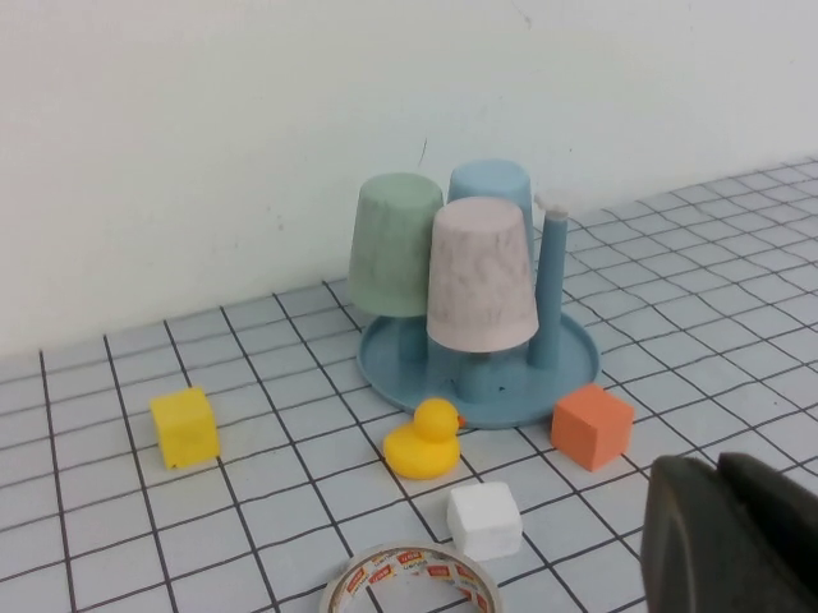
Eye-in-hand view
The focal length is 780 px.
Tell me if the cup at [479, 271] is wider than 4.8 cm.
=> yes
Distance of the stand at [385, 364] relative to the cup at [479, 271] (cm)?
=> 15.7
The cup at [479, 271] or the stand at [385, 364]: which one is farther away from the camera?
=> stand
What would a ruler say the cup at [479, 271] is, lengthwise (cm)?
=> 10.3
